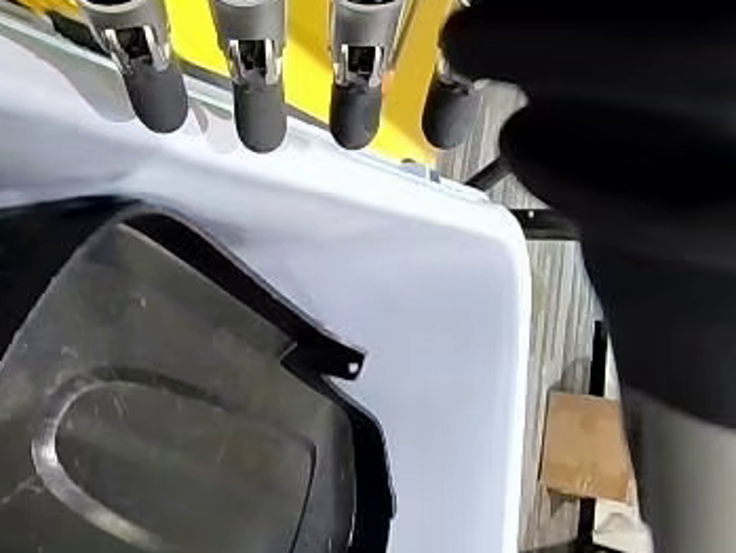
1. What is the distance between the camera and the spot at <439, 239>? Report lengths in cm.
30.7 cm.
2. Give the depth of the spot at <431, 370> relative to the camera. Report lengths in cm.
37.7 cm.
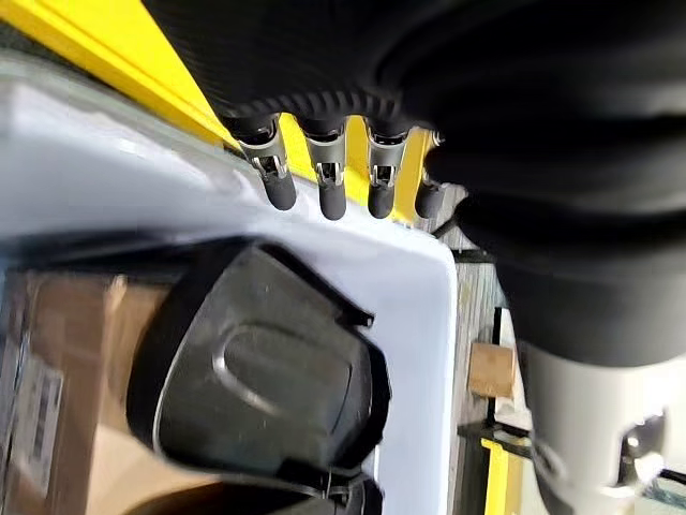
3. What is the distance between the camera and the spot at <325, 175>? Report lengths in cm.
14.1 cm.
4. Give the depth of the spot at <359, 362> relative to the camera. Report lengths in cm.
34.1 cm.
